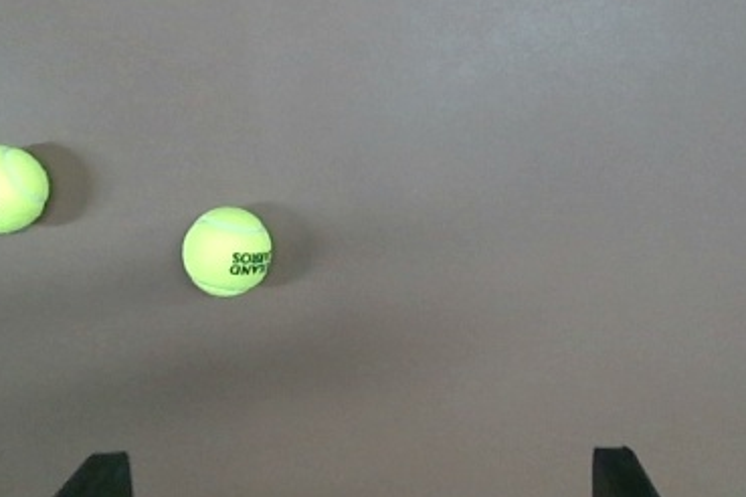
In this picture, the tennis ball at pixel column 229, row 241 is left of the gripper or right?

Left

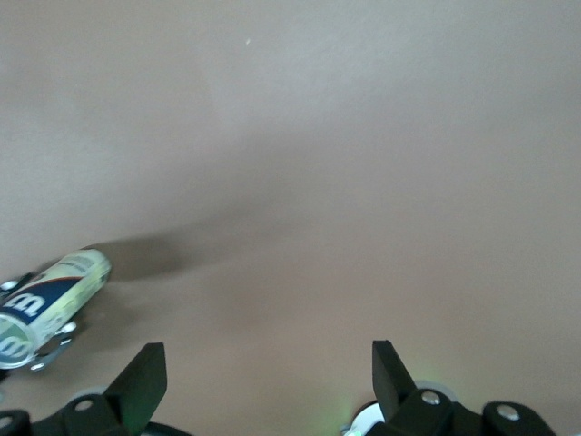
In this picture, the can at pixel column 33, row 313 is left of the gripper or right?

Left

